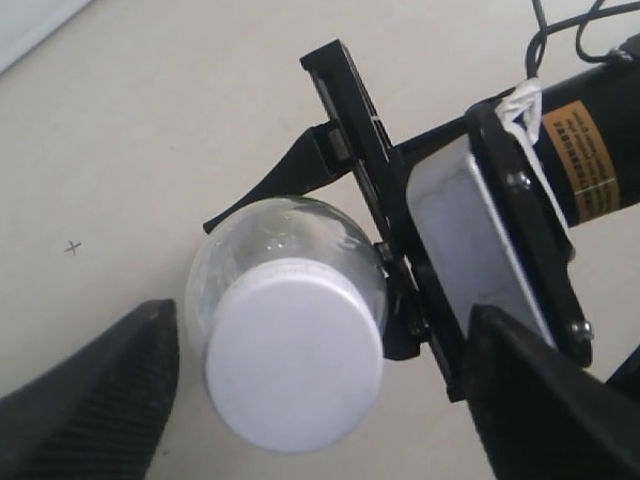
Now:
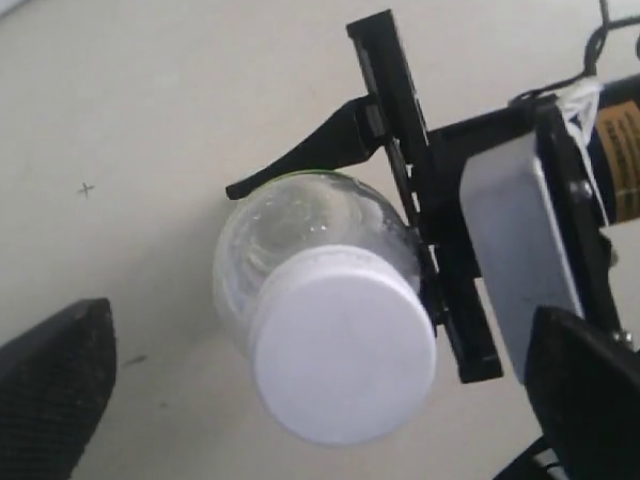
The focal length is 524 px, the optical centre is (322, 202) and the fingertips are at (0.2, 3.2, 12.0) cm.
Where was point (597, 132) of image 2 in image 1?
[547, 133]
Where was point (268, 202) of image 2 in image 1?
[230, 228]
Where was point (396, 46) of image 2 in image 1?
[349, 72]
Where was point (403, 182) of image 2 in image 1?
[374, 204]
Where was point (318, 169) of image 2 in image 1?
[286, 195]
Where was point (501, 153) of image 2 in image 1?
[441, 155]
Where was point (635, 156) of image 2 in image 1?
[587, 154]
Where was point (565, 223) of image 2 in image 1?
[507, 216]
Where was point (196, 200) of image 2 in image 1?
[177, 243]
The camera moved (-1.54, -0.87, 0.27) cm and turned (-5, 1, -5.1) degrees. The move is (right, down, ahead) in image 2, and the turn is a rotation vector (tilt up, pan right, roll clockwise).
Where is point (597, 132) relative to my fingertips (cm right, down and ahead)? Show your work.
Match in image 1: (547, 133)
Lens distortion: small
Without the rotation = (547, 133) rotated by (5, -1, 5.1) degrees = (547, 107)
Parallax in x = 547 - 597 = -50 px
Pixels from centre = 547 - 322 = 225 px
Depth = (focal length * move right - pixels from centre * move ahead) / parallax = (524 * (-1.54) - 225 * 0.27) / (-50) = (-806.96 - 60.75) / (-50) = -867.71 / (-50) = 17.4 cm
Right of the camera = (x - centre x) * depth / focal length = (597 - 322) * 17.4 / 524 = 9.1 cm
Down from the camera = (y - centre y) * depth / focal length = (132 - 202) * 17.4 / 524 = -2.3 cm
Offset = (right, down, depth) - fingertips = (9.1, -2.3, 17.4) - (0.2, 3.2, 12.0) = (8.9, -5.5, 5.4) cm
Would the fingertips close on that exact spot? no
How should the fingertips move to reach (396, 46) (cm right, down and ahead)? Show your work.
Match in image 1: (349, 72)
Lens distortion: small
Without the rotation = (349, 72) rotated by (5, -1, 5.1) degrees = (354, 25)
Parallax in x = 354 - 396 = -42 px
Pixels from centre = 354 - 322 = 32 px
Depth = (focal length * move right - pixels from centre * move ahead) / parallax = (524 * (-1.54) - 32 * 0.27) / (-42) = (-806.96 - 8.64) / (-42) = -815.6 / (-42) = 19.4 cm
Right of the camera = (x - centre x) * depth / focal length = (396 - 322) * 19.4 / 524 = 2.7 cm
Down from the camera = (y - centre y) * depth / focal length = (46 - 202) * 19.4 / 524 = -5.8 cm
Offset = (right, down, depth) - fingertips = (2.7, -5.8, 19.4) - (0.2, 3.2, 12.0) = (2.5, -9.0, 7.4) cm
Would the fingertips close on that exact spot? no
